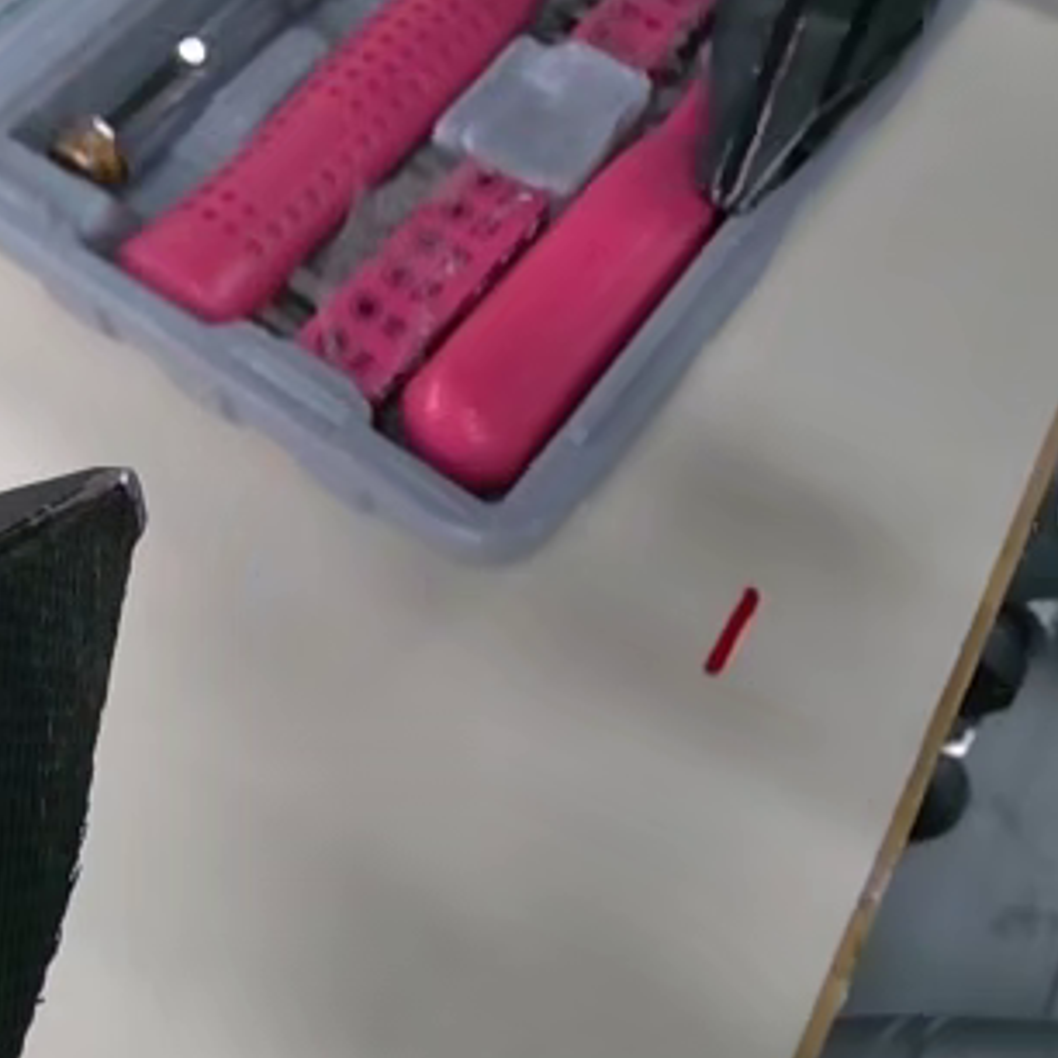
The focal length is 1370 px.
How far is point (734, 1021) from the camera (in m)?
0.182
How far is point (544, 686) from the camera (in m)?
0.201
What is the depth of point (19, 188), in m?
0.211
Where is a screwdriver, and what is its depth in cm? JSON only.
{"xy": [223, 254], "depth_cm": 21.0}
